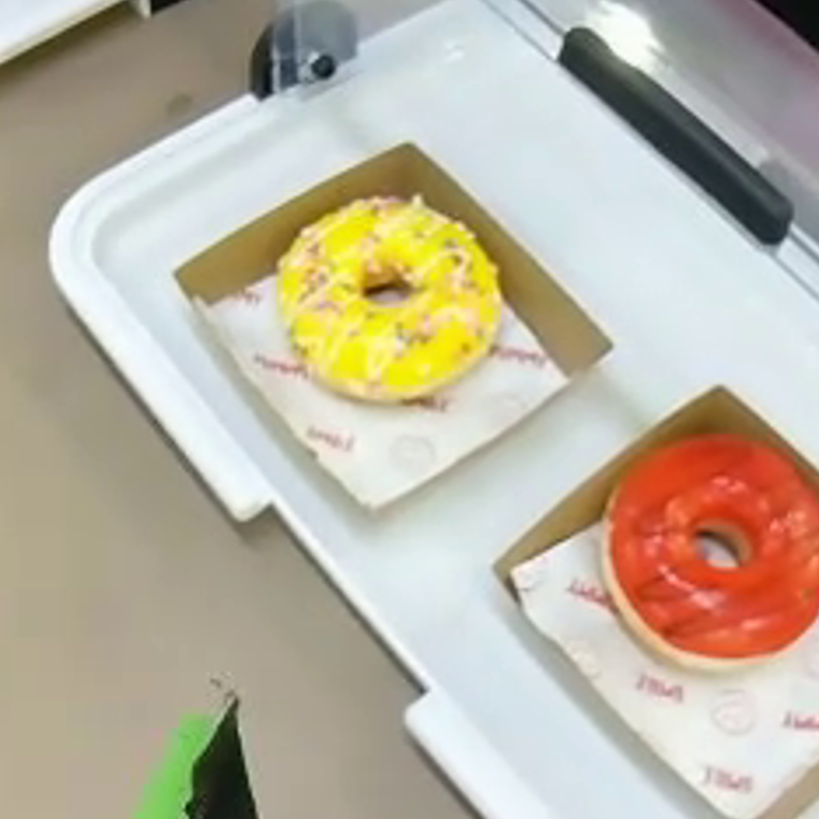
width across the yellow donut @ [372, 348] (inches):
4
the red donut @ [705, 610] camera depth (inches):
18
est. distance the red donut @ [705, 610] to the yellow donut @ [372, 348] (inches):
7
